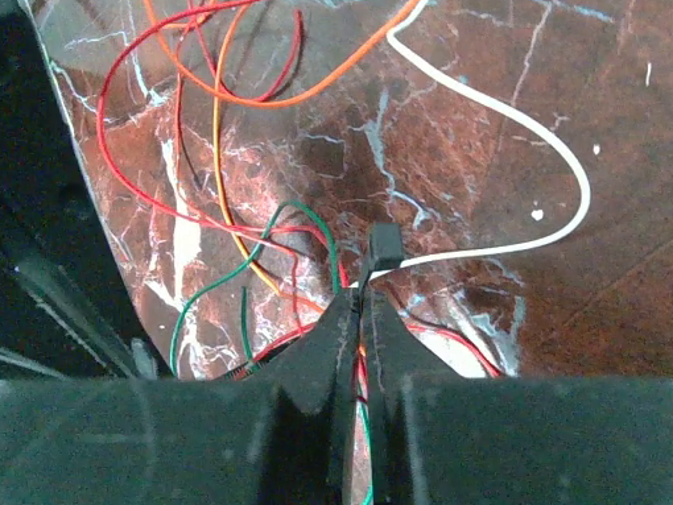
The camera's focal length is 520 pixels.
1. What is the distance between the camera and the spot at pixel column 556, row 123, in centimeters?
14.9 centimetres
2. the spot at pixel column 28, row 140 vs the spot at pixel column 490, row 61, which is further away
The spot at pixel column 490, row 61
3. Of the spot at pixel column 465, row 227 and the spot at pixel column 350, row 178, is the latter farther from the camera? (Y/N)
Y
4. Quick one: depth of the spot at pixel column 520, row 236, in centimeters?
15.6 centimetres
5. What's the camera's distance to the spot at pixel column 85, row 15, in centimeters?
31.7 centimetres
